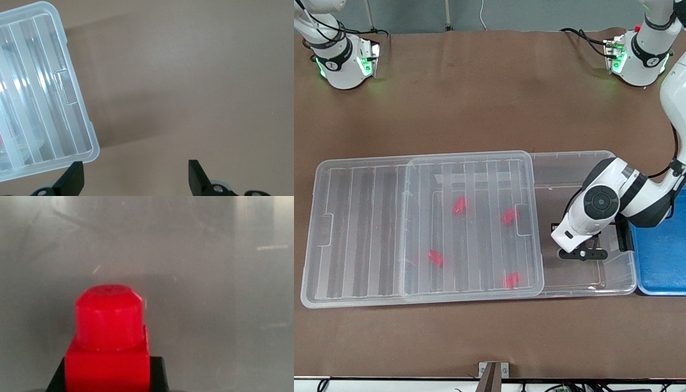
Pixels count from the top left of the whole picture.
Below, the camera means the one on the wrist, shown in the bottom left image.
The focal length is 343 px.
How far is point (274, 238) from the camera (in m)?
0.156
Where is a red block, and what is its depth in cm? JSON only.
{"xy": [107, 384], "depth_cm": 12.0}
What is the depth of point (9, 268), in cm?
16.4
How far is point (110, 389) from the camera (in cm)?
12.0
